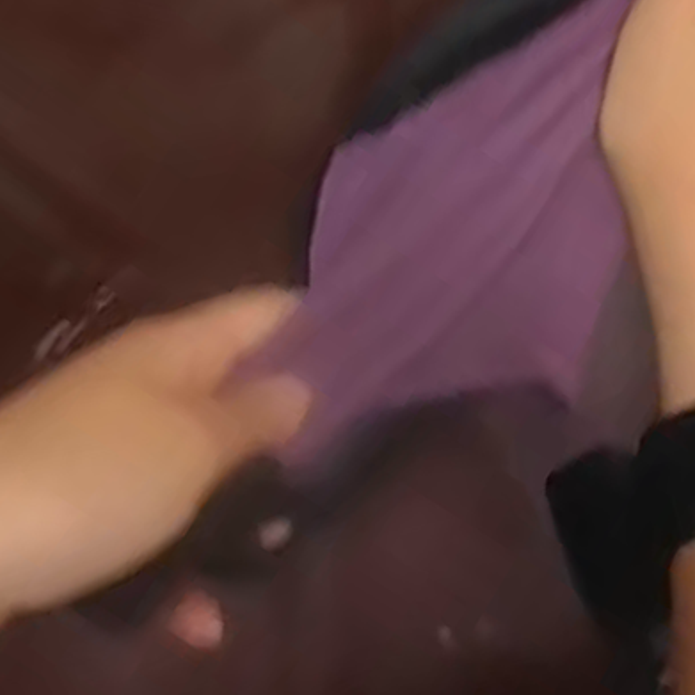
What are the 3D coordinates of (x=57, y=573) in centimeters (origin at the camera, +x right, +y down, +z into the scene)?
(-5.7, 4.5, 24.7)

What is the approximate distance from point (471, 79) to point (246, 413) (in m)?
0.122

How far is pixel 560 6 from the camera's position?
0.353 meters

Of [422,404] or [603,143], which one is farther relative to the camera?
[603,143]

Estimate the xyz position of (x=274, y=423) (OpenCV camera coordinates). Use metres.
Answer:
(-0.018, 0.019, 0.304)

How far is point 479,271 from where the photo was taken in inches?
13.23

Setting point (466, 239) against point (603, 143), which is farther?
point (603, 143)

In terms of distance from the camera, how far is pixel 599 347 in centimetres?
43.8

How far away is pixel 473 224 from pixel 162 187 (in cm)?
9.5

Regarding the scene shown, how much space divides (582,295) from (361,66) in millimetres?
97

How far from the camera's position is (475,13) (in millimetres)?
356

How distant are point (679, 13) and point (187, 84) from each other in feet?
0.487

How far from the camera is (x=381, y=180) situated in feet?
1.122

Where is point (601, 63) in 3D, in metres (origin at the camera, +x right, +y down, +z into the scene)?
(0.077, -0.086, 0.365)

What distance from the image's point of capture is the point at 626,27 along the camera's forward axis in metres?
0.367

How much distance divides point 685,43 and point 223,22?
13.8 cm

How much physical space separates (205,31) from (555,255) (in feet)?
0.397

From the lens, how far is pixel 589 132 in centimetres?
36.9

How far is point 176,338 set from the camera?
0.287m

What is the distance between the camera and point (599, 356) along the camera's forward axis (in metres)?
0.441
